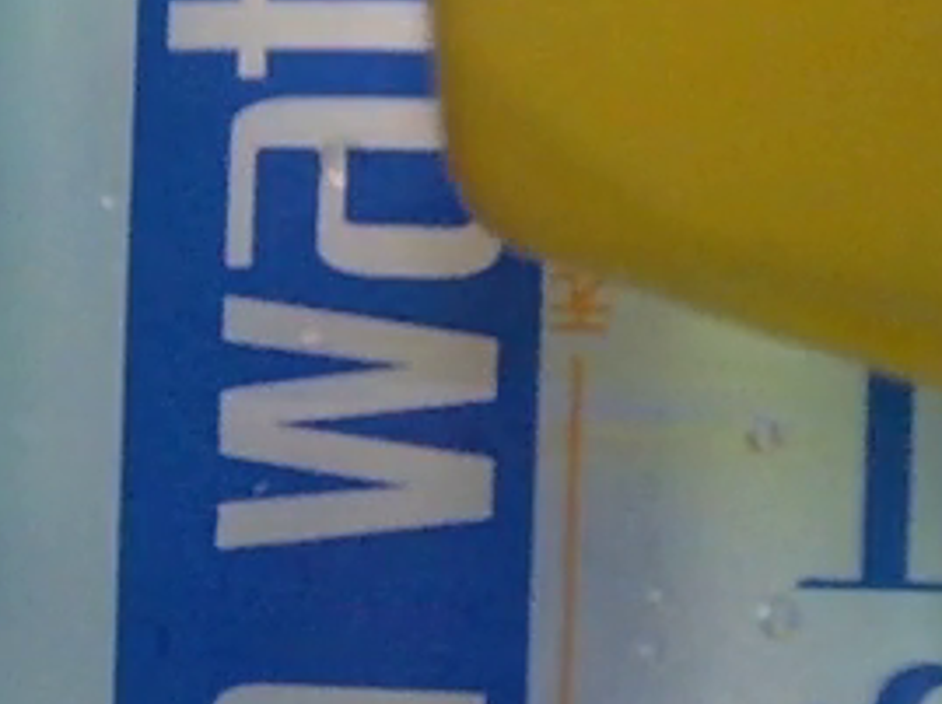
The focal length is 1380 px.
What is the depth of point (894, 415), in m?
0.051
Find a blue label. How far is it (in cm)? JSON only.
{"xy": [334, 341], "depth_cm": 5.1}
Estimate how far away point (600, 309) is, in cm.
5.0
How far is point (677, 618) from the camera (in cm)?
5.0
